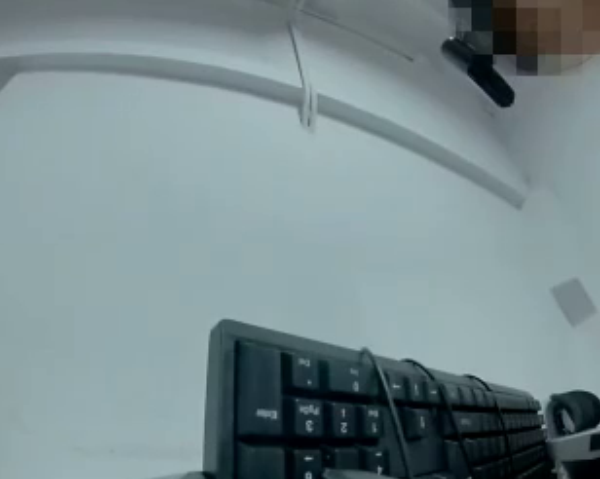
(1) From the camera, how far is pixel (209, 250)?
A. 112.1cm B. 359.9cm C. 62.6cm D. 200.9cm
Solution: C. 62.6cm
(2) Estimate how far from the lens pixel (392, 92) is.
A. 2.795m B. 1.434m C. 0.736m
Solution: B. 1.434m
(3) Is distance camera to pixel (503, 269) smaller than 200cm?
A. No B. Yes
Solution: B. Yes
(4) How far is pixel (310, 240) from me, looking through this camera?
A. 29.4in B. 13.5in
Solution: A. 29.4in
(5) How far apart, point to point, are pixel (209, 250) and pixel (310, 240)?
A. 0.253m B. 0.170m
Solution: A. 0.253m
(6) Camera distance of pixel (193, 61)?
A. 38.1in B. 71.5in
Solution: A. 38.1in
